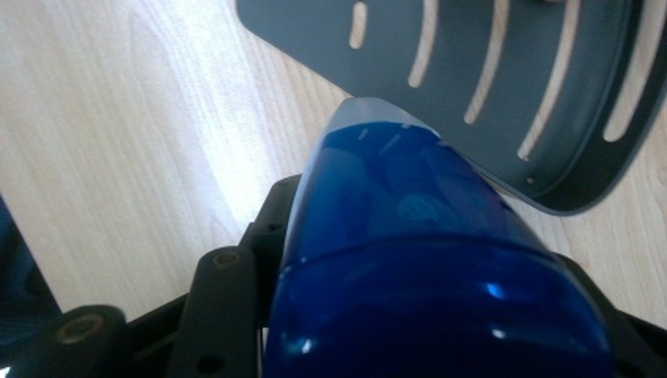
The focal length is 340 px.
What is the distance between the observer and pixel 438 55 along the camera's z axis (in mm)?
198

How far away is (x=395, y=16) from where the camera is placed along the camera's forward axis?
19.3 centimetres

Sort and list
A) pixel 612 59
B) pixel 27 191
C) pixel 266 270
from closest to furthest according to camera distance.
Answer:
1. pixel 266 270
2. pixel 612 59
3. pixel 27 191

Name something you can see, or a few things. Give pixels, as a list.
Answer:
- blue cap (409, 237)

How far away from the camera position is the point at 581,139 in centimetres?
20.4

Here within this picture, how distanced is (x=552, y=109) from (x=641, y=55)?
0.048 metres

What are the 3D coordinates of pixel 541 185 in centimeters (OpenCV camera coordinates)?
(12.9, -0.2, 21.0)

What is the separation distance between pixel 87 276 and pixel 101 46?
5.88 inches

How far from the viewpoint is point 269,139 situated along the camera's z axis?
0.687 feet

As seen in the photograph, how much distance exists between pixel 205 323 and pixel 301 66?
16.8cm

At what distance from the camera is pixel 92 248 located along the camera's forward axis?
0.226 meters

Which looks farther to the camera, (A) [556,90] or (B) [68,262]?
(B) [68,262]

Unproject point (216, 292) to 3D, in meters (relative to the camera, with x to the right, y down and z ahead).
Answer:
(-0.024, 0.021, 0.071)

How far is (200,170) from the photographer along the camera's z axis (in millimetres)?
214

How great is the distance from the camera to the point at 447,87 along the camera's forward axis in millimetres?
201

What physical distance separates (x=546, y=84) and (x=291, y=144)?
155 mm

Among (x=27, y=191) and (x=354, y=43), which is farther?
(x=27, y=191)

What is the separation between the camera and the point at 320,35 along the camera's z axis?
7.69 inches
